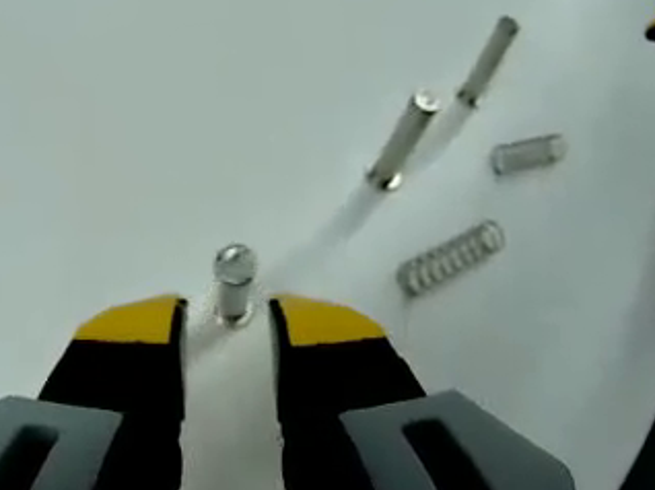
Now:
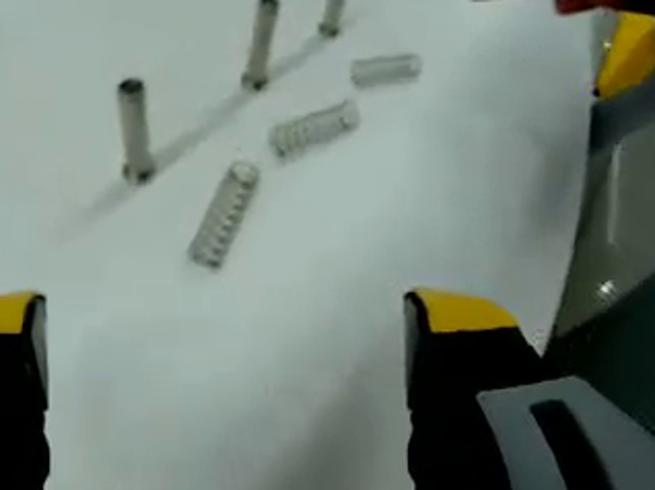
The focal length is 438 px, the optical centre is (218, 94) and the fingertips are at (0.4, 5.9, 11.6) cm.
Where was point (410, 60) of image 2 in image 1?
[553, 142]
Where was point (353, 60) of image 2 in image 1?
[493, 142]
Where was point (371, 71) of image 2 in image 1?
[513, 153]
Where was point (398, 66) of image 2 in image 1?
[540, 151]
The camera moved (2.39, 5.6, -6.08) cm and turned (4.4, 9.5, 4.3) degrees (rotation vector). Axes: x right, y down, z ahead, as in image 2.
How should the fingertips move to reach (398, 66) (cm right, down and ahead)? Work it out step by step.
Match in image 1: (540, 151)
Lens distortion: too large to triangulate
Depth by eye ≈ 27.9 cm
Right of the camera ≈ 12.2 cm
Down from the camera ≈ -1.9 cm
From the fingertips = (right, down, depth) - fingertips = (12.2, -1.9, 27.9) - (0.4, 5.9, 11.6) = (11.8, -7.8, 16.3) cm
Between the fingers? no
